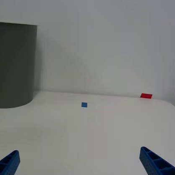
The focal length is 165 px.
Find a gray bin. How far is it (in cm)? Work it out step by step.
Position in the image: (7, 64)
Edges: (8, 23), (8, 107)
Apparent size = 107 - 23 = 84 px
Physical size: about 22.5 cm
Depth = focal length * physical size / apparent size = 165 * 22.5 / 84 = 44.2 cm
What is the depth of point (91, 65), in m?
0.600
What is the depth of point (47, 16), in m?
0.519
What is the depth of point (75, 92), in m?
0.650
